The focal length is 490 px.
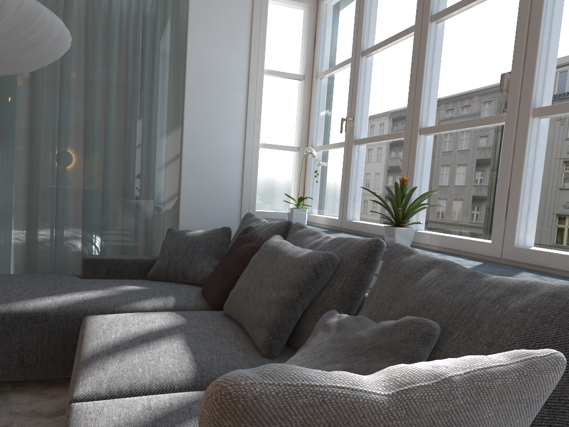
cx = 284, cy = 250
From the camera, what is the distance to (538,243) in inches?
2272

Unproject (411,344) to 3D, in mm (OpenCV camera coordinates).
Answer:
(291, 217, 1127)

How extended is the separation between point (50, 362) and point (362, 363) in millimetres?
1683

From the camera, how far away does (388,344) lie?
1.16 m

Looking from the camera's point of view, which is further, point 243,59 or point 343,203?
point 243,59

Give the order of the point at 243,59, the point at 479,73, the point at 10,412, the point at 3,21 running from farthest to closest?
the point at 479,73 → the point at 243,59 → the point at 10,412 → the point at 3,21

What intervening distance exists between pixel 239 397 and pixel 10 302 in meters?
2.19

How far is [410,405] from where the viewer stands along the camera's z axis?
0.54 meters

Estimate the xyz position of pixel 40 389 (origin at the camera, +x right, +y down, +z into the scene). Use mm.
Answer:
(-1167, 664, 2348)

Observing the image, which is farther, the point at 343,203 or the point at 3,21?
the point at 343,203

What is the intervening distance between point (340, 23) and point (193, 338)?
27.4 metres

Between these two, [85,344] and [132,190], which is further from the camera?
[132,190]

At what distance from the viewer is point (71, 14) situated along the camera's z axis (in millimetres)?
3119

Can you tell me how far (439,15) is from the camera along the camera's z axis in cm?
231

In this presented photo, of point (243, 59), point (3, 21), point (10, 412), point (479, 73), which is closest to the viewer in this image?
point (3, 21)

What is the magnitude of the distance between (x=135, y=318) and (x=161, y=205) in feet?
4.79

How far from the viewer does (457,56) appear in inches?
959

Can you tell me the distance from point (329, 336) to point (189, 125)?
251 cm

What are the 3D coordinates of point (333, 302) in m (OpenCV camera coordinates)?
(0.17, 0.19, 1.75)

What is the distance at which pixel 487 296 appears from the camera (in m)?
1.13

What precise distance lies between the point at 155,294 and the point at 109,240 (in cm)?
95

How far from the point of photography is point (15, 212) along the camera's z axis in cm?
315

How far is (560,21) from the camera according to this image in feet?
92.6
